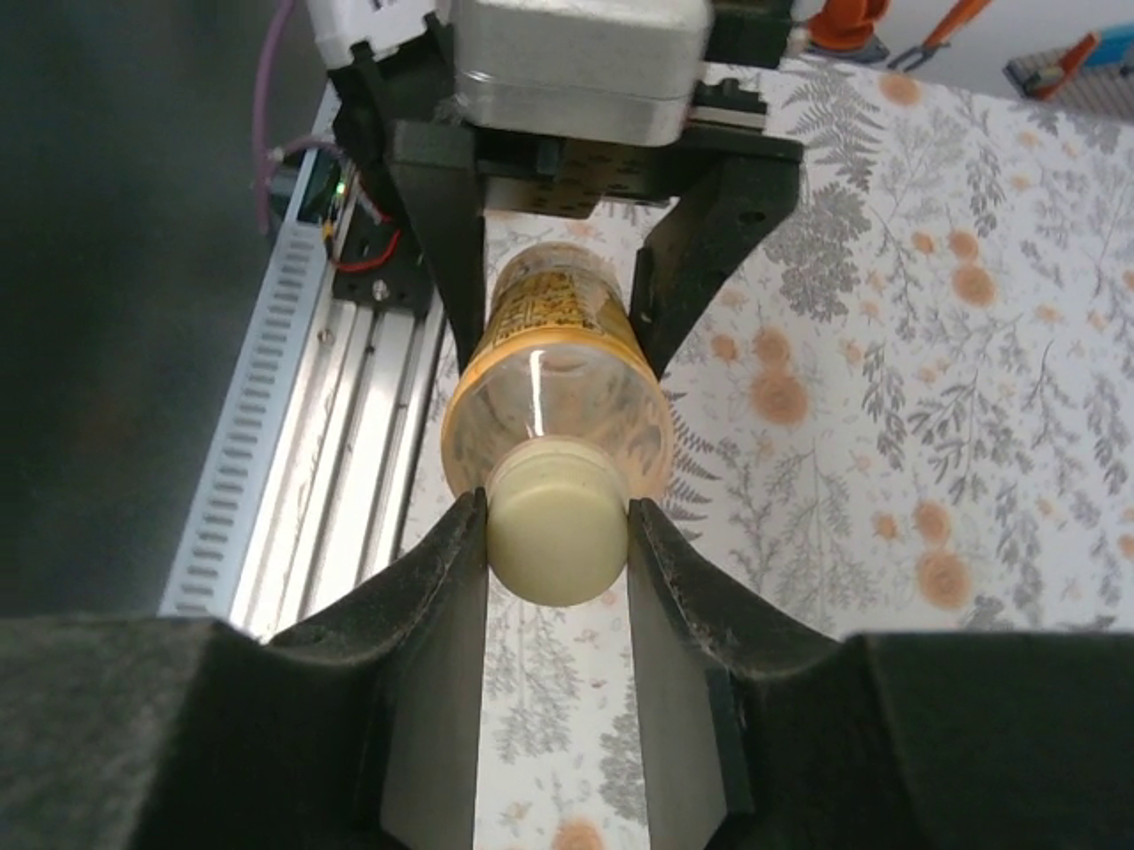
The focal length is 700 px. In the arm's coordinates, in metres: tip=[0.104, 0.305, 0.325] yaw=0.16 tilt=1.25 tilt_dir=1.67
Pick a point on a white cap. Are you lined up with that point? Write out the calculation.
White cap: at (557, 491)
Going straight down, the gripper lands at: (562, 511)
Offset right in the picture ~ -0.003 m
Offset up in the picture ~ 0.000 m
Picture right, in the arm's axes = (cos(yaw), sin(yaw)) = (cos(0.16), sin(0.16)) = (0.987, 0.159)
Picture up, in the arm's axes = (-sin(yaw), cos(yaw)) = (-0.159, 0.987)
Move = offset right * picture right + offset up * picture up = -0.003 * (0.987, 0.159) + 0.000 * (-0.159, 0.987) = (-0.003, 0.000) m
Target = tip + move = (0.104, 0.305) + (-0.003, 0.000) = (0.101, 0.305) m
Distance to move = sqrt((-0.003)**2 + 0.000**2) = 0.003 m
Lined up (within 0.02 m)? 0.003 < 0.02, so yes
